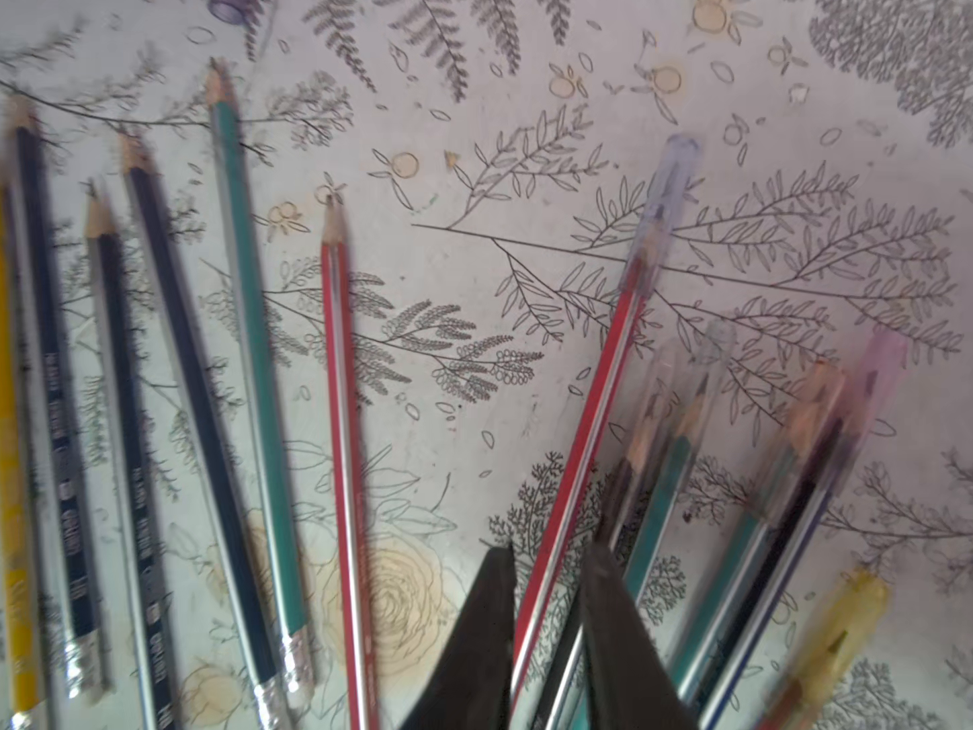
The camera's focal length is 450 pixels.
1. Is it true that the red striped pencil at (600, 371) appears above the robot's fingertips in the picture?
yes
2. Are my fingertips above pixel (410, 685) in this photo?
yes
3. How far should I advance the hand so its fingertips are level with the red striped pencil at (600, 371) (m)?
0.053
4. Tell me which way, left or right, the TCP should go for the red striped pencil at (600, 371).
right
